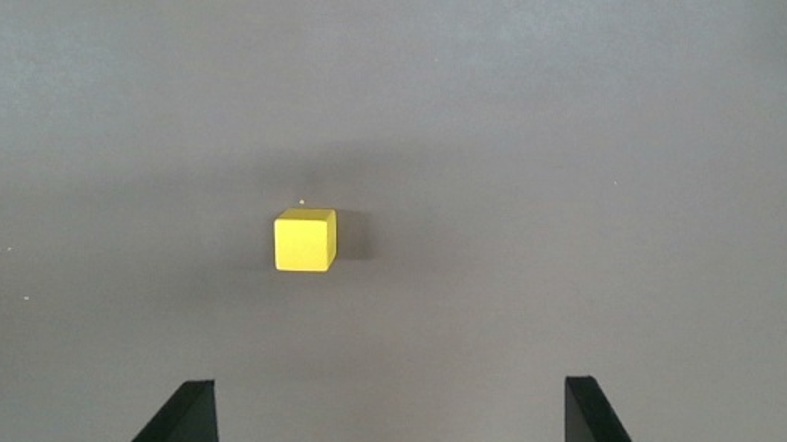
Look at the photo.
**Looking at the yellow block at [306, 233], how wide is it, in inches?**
Around 2.1 in.

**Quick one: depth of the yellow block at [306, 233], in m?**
Around 0.540 m.

